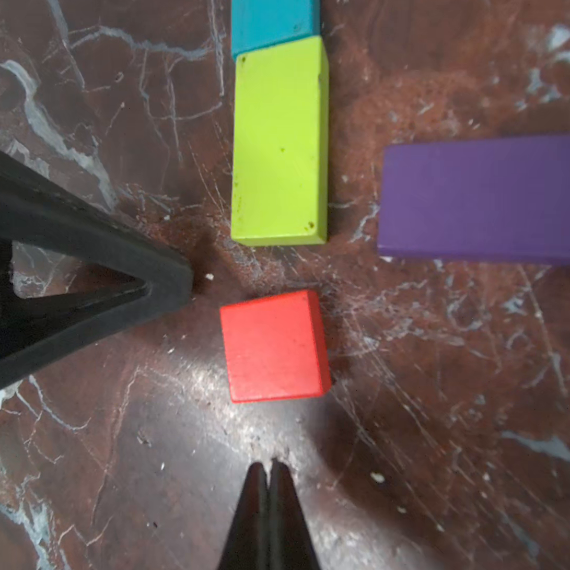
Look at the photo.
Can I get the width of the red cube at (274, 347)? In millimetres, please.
Close to 32 millimetres.

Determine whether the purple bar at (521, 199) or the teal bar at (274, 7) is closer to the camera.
The nearer one is the purple bar.

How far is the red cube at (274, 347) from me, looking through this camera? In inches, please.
Close to 4.3 inches.

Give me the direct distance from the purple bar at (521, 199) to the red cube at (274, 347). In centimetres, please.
My estimate is 7.5 centimetres.

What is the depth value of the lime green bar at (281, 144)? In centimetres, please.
About 11.2 centimetres from the camera.

